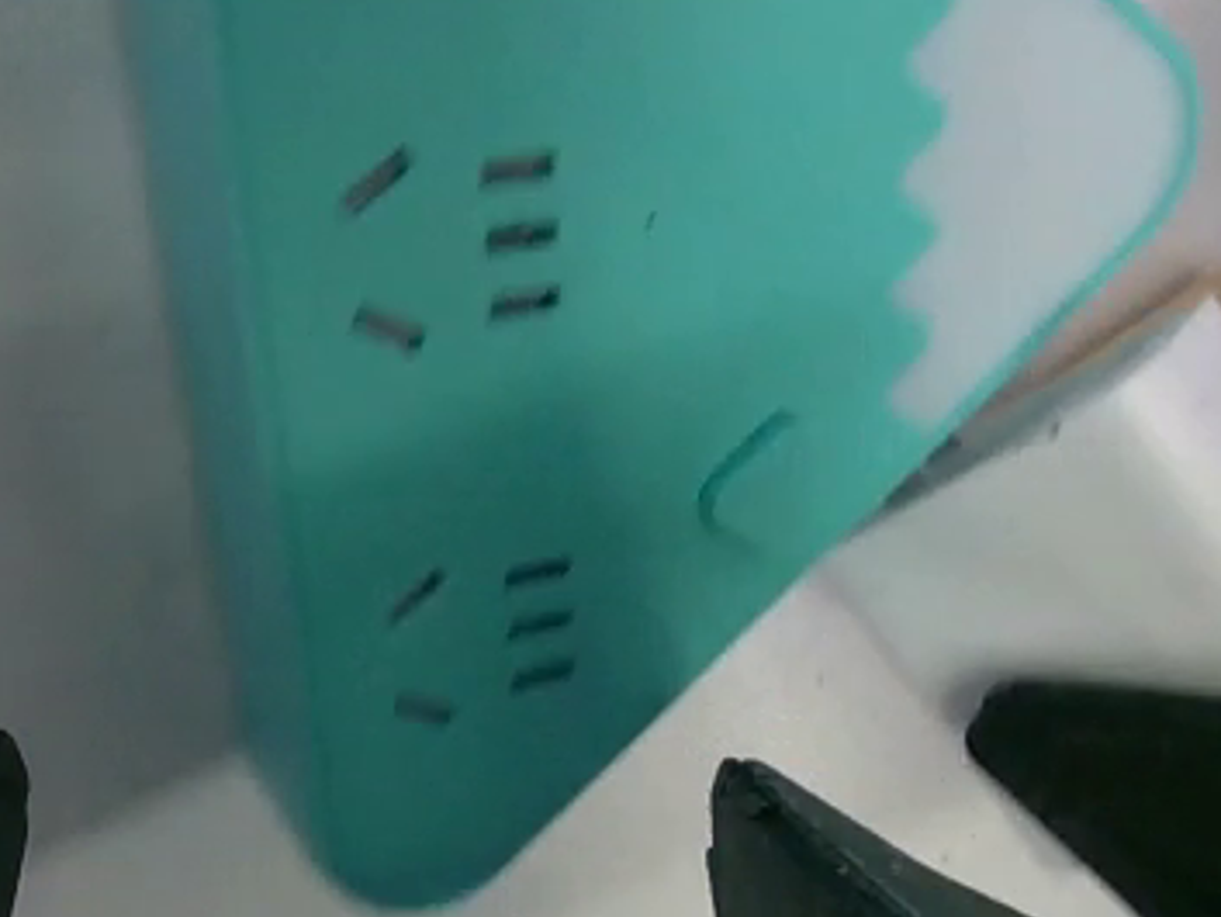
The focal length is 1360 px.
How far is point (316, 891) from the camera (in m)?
0.188
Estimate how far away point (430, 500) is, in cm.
13.6
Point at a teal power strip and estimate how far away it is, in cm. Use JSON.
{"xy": [641, 147], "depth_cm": 13.0}
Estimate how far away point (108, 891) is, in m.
0.170
